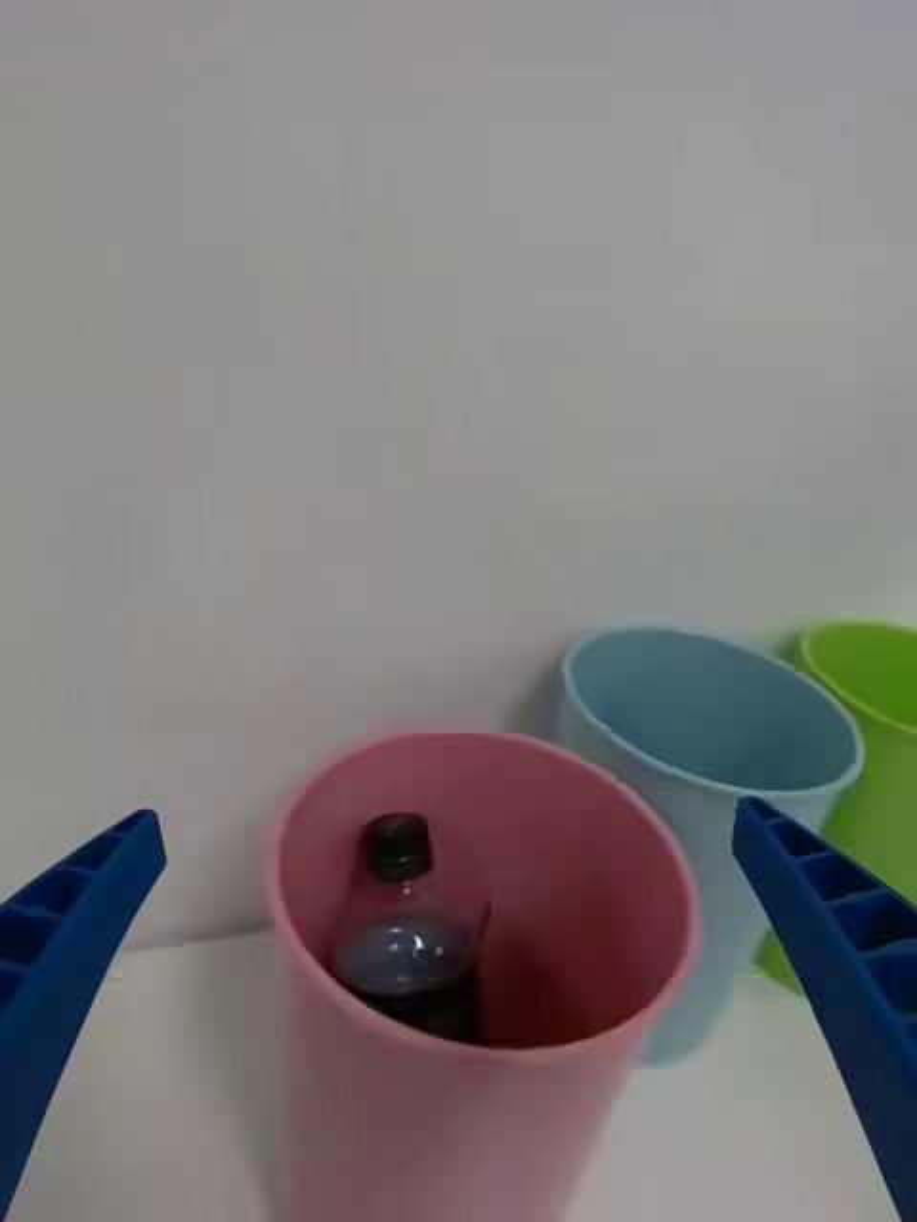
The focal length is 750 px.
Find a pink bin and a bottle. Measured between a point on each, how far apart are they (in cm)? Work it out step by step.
Pink bin: at (593, 919), depth ~ 35.0 cm
Bottle: at (411, 936), depth ~ 32.6 cm
Gap in the image plane ~ 8.4 cm
Depth gap = 35.0 - 32.6 = 2.4 cm
Total distance = sqrt(gap in the image plane**2 + depth gap**2) = sqrt(8.4**2 + 2.4**2) = 8.7 cm
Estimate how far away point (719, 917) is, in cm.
39.7
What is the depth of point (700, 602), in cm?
49.2
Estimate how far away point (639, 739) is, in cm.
50.5
